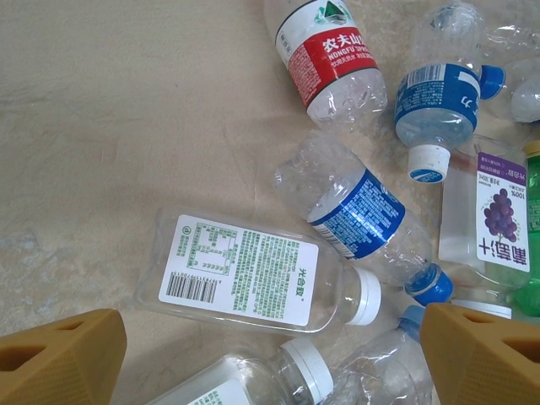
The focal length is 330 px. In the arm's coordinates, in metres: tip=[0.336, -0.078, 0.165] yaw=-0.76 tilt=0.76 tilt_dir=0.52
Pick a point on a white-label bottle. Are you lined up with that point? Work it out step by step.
White-label bottle: at (254, 271)
Spot straight below the gripper: (220, 304)
Offset right in the picture ≈ 0.020 m
Offset up in the picture ≈ 0.019 m
Picture right, in the arm's axes = (cos(yaw), sin(yaw)) = (cos(-0.76), sin(-0.76)) = (0.725, -0.689)
Picture up, in the arm's axes = (-sin(yaw), cos(yaw)) = (0.689, 0.725)
Move = offset right × picture right + offset up × picture up = 0.020 × (0.725, -0.689) + 0.019 × (0.689, 0.725) = (0.028, 0.000) m
Goal = tip + move = (0.336, -0.078) + (0.028, 0.000) = (0.364, -0.078) m
Distance to move = √(0.028² + 0.000²) = 0.028 m
Lined up (within 0.02 m)? 0.028 ≥ 0.02, so no
